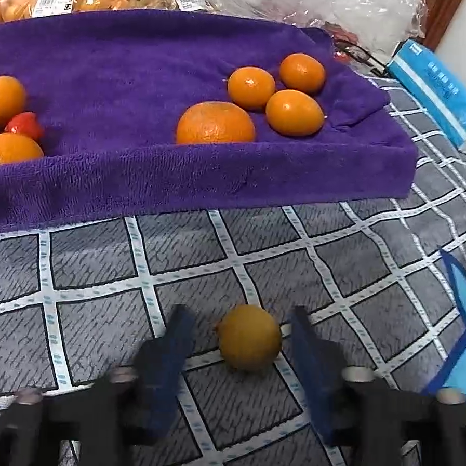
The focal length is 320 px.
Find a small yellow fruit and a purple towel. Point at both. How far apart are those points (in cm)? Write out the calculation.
Small yellow fruit: at (248, 337), depth ≈ 11.0 cm
Purple towel: at (141, 178), depth ≈ 12.7 cm
Gap across the image ≈ 7.4 cm
Depth gap = 12.7 − 11.0 = 1.7 cm
Straight-line distance = √(gap across the image² + depth gap²) = √(7.4² + 1.7²) = 7.6 cm
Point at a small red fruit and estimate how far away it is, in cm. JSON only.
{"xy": [24, 127], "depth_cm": 13.1}
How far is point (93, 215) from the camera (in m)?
0.134
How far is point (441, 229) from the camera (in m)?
0.200
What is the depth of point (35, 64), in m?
0.190
